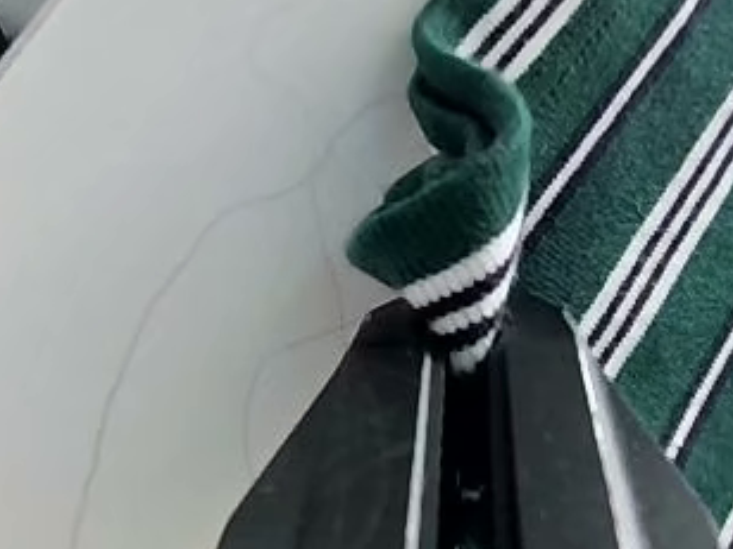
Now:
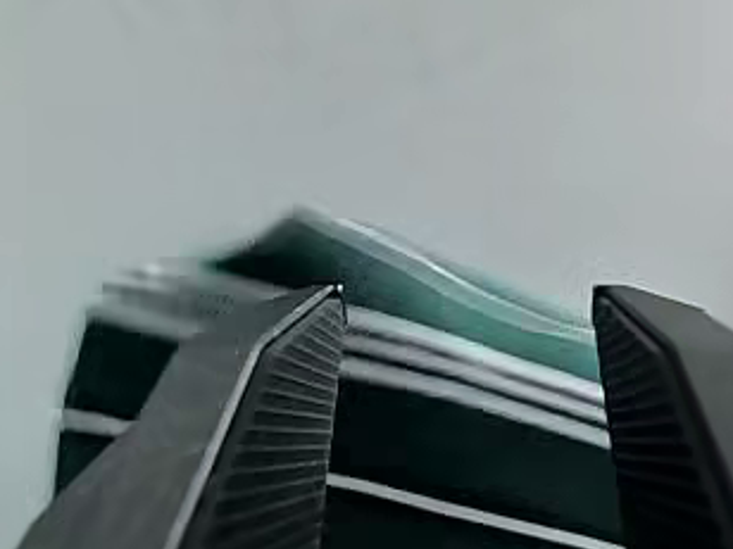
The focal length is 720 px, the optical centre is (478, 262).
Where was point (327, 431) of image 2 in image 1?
on the gripper
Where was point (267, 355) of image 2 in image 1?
on the gripper
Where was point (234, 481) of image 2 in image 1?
on the gripper
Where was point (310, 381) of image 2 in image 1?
on the gripper
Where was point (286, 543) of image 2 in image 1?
on the gripper
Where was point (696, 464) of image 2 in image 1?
on the gripper
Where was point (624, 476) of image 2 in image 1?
on the gripper
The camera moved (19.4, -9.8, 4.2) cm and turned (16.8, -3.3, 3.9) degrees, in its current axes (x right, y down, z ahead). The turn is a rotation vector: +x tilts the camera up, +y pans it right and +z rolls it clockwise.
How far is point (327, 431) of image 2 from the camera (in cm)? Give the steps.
Same point in image 1: it moves with the camera, so can't triangulate
Depth ≈ 9.0 cm
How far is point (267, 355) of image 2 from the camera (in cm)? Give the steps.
Same point in image 1: it moves with the camera, so can't triangulate
Depth ≈ 7.3 cm
